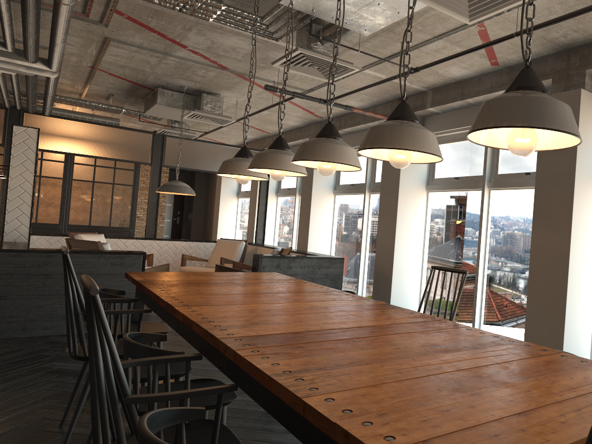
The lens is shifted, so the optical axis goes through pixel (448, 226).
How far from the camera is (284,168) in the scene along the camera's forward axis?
288cm

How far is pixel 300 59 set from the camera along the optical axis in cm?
430

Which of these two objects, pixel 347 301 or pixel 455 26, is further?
pixel 455 26

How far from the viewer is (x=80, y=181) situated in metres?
8.91

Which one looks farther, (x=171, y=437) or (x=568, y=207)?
(x=568, y=207)

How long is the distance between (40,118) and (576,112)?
843 cm

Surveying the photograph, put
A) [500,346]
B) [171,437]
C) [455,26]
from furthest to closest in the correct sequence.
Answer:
[455,26] → [500,346] → [171,437]

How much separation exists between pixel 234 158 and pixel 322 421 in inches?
108

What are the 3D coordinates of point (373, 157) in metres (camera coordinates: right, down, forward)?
(-0.33, -0.31, 2.13)

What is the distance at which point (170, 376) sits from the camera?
2.35 meters

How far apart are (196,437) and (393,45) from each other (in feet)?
13.3

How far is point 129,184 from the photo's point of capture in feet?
30.9

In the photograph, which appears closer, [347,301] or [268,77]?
[347,301]

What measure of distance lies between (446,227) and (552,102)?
5.19 metres

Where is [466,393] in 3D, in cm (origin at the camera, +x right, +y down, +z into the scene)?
(5, 48, 138)

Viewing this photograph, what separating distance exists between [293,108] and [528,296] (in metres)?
5.20

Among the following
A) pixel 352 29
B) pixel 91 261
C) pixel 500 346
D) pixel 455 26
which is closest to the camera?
pixel 500 346

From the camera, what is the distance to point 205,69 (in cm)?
603

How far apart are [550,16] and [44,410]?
4480mm

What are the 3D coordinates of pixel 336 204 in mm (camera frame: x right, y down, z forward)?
(-2096, -408, 8968)

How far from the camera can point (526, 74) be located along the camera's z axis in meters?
1.48

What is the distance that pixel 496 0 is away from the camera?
9.81ft

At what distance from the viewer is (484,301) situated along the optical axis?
19.4 feet
